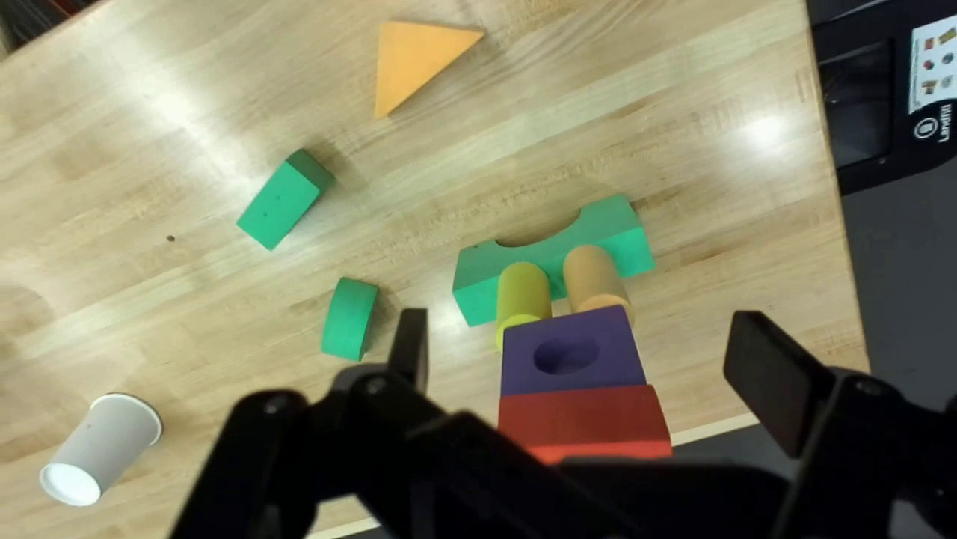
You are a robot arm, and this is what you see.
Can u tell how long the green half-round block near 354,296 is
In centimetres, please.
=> 7.1
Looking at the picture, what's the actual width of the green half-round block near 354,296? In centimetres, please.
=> 3.8
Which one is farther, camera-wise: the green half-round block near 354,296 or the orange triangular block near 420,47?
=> green half-round block
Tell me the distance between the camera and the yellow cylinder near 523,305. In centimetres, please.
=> 35.9
